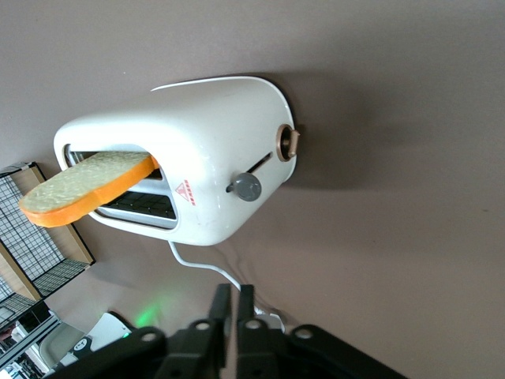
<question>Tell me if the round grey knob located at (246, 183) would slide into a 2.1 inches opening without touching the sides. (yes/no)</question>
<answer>Yes.</answer>
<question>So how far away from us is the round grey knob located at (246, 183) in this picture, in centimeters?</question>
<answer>23.6</answer>
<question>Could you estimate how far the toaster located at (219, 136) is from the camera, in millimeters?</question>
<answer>243</answer>
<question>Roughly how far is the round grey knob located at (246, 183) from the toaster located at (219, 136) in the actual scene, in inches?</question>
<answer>1.7</answer>
